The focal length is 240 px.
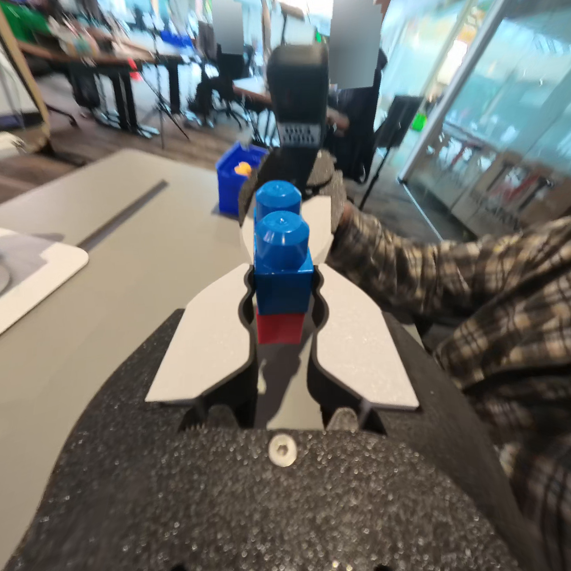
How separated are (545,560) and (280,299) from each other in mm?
393

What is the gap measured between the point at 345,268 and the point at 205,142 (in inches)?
134.38

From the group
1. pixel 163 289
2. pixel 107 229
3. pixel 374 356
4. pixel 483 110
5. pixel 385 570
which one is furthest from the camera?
pixel 483 110

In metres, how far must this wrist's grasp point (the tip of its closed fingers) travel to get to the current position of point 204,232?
0.40

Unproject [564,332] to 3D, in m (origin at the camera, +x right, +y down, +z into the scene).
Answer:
(0.320, 0.054, 0.275)

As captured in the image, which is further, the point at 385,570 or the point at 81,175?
the point at 81,175

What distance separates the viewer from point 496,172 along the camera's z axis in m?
2.49

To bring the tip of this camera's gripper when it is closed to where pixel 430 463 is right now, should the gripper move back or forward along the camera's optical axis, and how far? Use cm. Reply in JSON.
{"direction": "back", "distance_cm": 9.2}

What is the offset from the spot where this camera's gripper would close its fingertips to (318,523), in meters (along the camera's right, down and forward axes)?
(0.006, 0.050, -0.103)

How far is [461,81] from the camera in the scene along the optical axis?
298.8cm

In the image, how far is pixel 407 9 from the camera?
441.8cm

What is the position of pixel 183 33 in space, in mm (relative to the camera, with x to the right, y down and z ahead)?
(-1457, -3608, 3426)

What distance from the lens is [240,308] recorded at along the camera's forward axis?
0.307 feet

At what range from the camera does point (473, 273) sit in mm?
386

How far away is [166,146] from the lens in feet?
8.77

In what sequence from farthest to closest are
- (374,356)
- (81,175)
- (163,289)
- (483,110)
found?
(483,110) → (81,175) → (163,289) → (374,356)

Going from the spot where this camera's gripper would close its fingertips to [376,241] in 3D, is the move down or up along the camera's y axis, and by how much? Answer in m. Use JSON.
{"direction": "up", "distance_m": 0.058}

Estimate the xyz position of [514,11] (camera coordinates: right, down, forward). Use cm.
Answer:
(244.5, -291.7, 255.3)

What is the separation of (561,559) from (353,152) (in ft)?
6.63

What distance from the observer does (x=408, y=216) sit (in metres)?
2.90

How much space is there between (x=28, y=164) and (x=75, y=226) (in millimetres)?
2207

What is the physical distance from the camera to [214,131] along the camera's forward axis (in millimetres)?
3494

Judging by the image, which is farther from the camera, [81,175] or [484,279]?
[81,175]

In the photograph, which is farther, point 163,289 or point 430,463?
point 163,289

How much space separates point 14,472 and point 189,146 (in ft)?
10.90

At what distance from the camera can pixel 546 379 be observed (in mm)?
284

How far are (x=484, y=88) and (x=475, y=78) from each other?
245 mm
